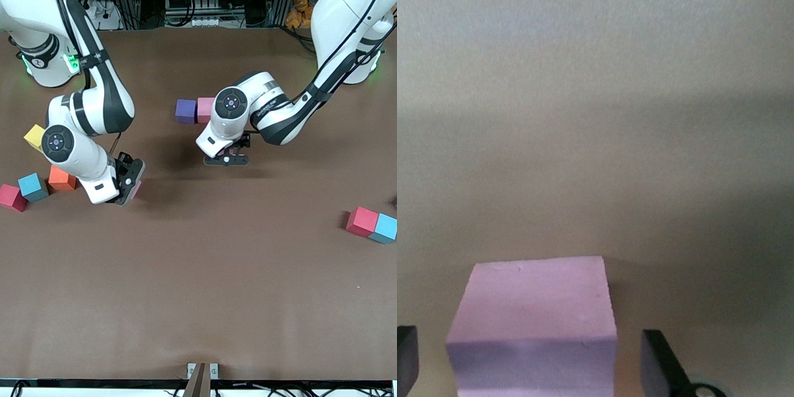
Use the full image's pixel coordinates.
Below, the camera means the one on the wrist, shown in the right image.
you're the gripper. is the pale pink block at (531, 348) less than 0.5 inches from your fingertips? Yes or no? No.
